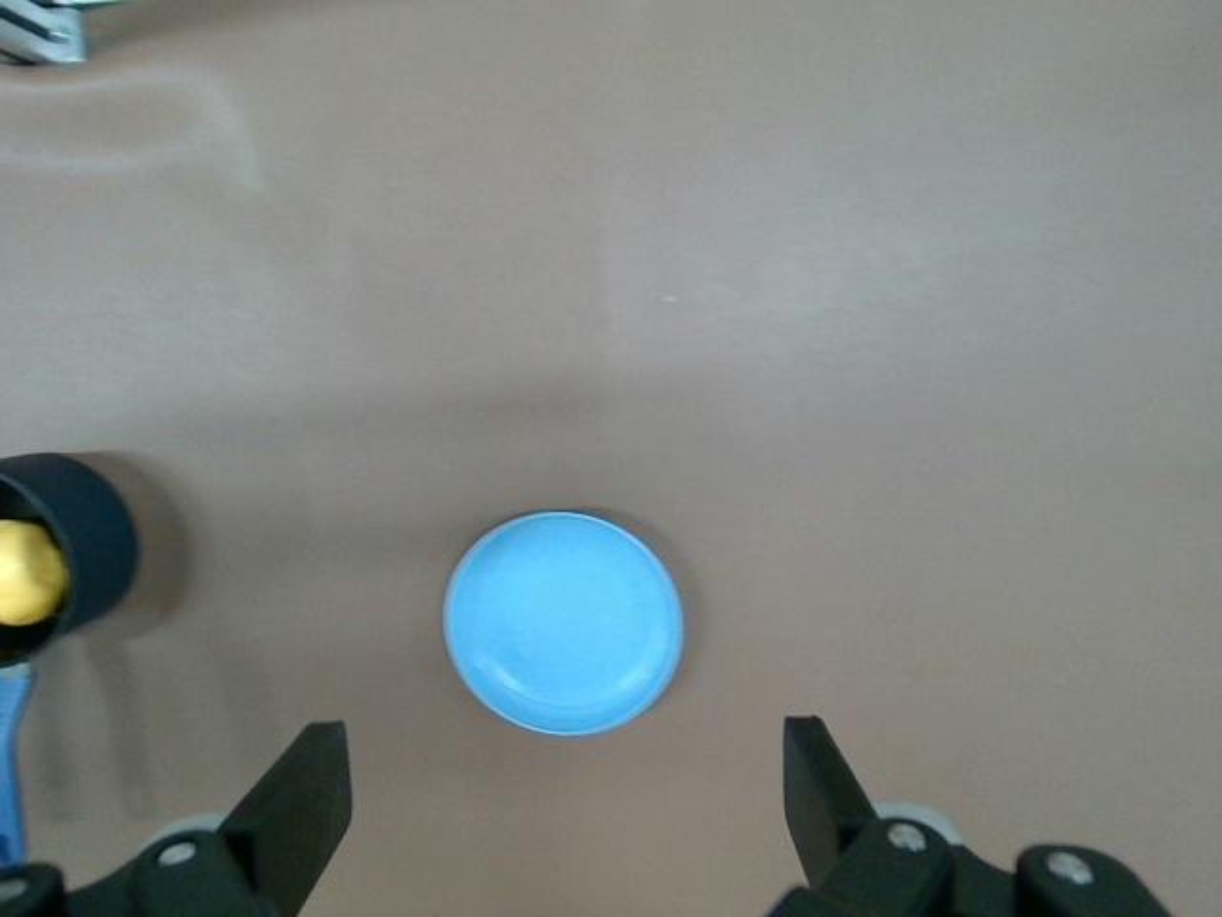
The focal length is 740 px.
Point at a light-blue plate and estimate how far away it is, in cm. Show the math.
Pixel: (562, 606)
Opposite edges: (445, 623), (682, 623)
Size in the image = 682 - 445 = 237 px
Real size ≈ 20.3 cm
Depth = focal length · real size / size in the image = 740 · 20.3 / 237 = 63.4 cm
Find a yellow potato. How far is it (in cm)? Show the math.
Pixel: (31, 562)
Opposite edges: (34, 524), (34, 621)
Size in the image = 621 - 524 = 97 px
Real size ≈ 8.8 cm
Depth = focal length · real size / size in the image = 740 · 8.8 / 97 = 67.1 cm
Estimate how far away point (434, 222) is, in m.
0.602
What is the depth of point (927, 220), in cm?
57.1
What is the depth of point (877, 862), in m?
0.099
